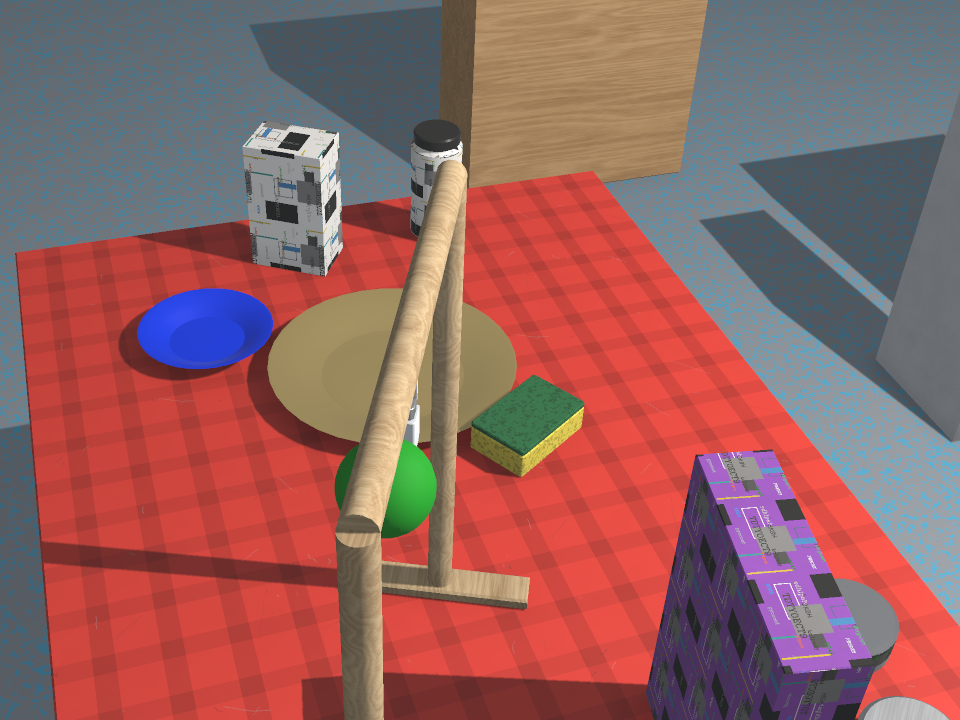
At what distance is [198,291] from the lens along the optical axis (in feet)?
4.560

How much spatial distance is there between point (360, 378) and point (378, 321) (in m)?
0.099

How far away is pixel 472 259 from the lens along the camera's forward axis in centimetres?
150.0

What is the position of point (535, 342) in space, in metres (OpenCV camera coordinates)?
(0.063, -0.020, 1.375)

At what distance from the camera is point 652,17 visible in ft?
9.456

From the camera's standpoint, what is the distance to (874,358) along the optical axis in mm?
2610

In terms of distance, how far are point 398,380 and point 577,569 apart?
528mm

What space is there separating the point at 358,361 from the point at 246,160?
0.271 m

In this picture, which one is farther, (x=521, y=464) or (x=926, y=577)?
(x=926, y=577)

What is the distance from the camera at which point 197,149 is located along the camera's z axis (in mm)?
3191

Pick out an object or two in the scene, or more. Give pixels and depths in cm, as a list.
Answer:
- sponge (527,425): 121.1 cm

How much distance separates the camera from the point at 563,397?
1247mm

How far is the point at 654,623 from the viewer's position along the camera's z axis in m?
1.067

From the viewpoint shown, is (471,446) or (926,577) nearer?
(471,446)

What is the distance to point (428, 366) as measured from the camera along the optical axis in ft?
4.353

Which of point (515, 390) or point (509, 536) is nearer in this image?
point (509, 536)

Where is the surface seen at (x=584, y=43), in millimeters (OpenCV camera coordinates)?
(247, -748, 2864)

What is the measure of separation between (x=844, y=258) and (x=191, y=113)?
1.781 metres
